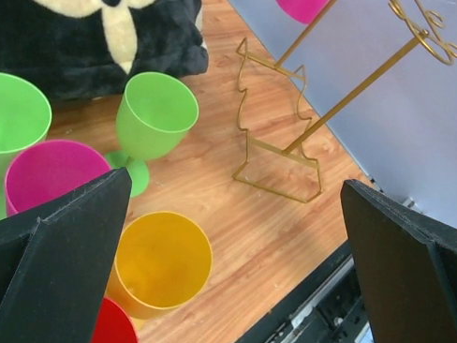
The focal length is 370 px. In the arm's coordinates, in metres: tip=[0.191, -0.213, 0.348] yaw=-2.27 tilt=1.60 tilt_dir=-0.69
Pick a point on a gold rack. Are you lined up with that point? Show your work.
Gold rack: at (427, 37)
Where the gripper would land, going straight down: (123, 303)
Offset right in the picture ~ 0.256 m
Offset up in the picture ~ 0.302 m
Picture right, in the arm's axes = (cos(yaw), sin(yaw)) = (cos(-2.27), sin(-2.27)) = (-0.644, -0.765)
Picture up, in the arm's axes = (-sin(yaw), cos(yaw)) = (0.765, -0.644)
Move = offset right * picture right + offset up * picture up = 0.256 * (-0.644, -0.765) + 0.302 * (0.765, -0.644) = (0.066, -0.390) m
New position = tip + move = (0.191, -0.213) + (0.066, -0.390) = (0.257, -0.603) m
Distance to move = sqrt(0.066**2 + (-0.390)**2) = 0.396 m
Lined up (within 0.02 m)? 0.396 >= 0.02, so no
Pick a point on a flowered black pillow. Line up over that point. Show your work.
Flowered black pillow: at (75, 1)
Where the gripper would land, going straight down: (123, 303)
Offset right in the picture ~ -0.122 m
Offset up in the picture ~ 0.267 m
Picture right, in the arm's axes = (cos(yaw), sin(yaw)) = (cos(-2.27), sin(-2.27)) = (-0.644, -0.765)
Picture up, in the arm's axes = (-sin(yaw), cos(yaw)) = (0.765, -0.644)
Move = offset right * picture right + offset up * picture up = -0.122 * (-0.644, -0.765) + 0.267 * (0.765, -0.644) = (0.283, -0.079) m
New position = tip + move = (0.191, -0.213) + (0.283, -0.079) = (0.474, -0.292) m
Distance to move = sqrt(0.283**2 + (-0.079)**2) = 0.294 m
Lined up before moving (within 0.02 m)? 0.294 >= 0.02, so no
